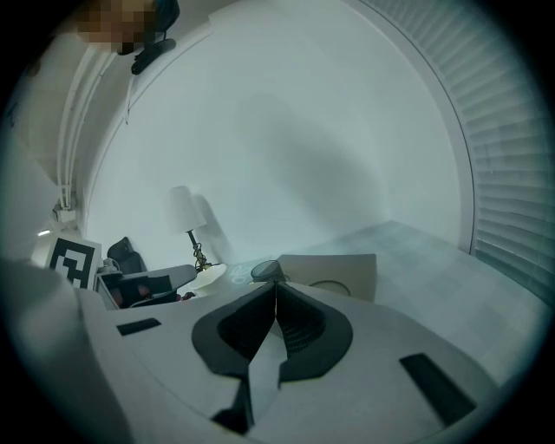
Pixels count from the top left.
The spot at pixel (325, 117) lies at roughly 14.7 inches from the camera.
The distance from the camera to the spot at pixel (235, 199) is 19.2 inches.
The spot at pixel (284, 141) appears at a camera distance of 16.4 inches.
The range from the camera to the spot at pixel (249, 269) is 17.7 inches.
